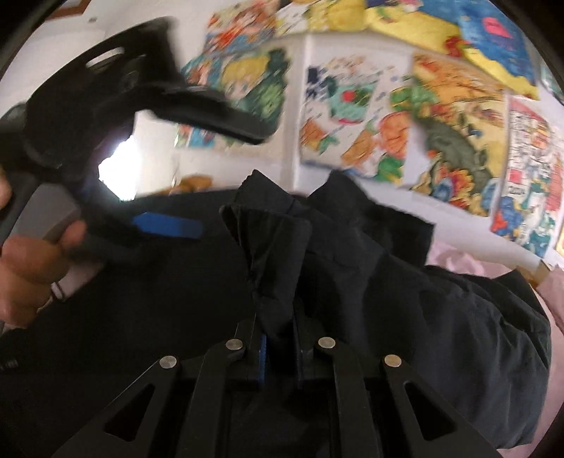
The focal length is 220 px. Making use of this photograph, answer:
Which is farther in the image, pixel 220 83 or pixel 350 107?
pixel 220 83

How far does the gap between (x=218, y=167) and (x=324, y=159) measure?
0.352 meters

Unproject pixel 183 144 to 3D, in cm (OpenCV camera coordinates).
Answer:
(-35.1, -36.8, 68.4)

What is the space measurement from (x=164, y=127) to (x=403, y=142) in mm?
841

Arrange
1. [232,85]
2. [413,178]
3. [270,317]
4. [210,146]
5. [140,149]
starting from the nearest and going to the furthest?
1. [270,317]
2. [413,178]
3. [232,85]
4. [210,146]
5. [140,149]

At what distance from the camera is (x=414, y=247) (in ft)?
0.994

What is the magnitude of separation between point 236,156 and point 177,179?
1.117ft

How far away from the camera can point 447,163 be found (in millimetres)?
346

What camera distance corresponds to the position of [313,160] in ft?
1.643

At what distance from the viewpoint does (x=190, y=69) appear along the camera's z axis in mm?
511

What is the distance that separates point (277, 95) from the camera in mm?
458

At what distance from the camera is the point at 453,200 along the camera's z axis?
374 mm

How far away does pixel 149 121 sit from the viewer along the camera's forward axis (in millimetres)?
725

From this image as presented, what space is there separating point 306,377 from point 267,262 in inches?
2.12

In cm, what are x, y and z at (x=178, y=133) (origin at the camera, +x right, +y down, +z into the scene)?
(-37.3, -41.3, 67.1)

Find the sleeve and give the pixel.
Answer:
[279,254]

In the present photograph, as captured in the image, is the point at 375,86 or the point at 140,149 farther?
the point at 140,149

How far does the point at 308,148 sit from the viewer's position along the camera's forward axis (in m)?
0.492
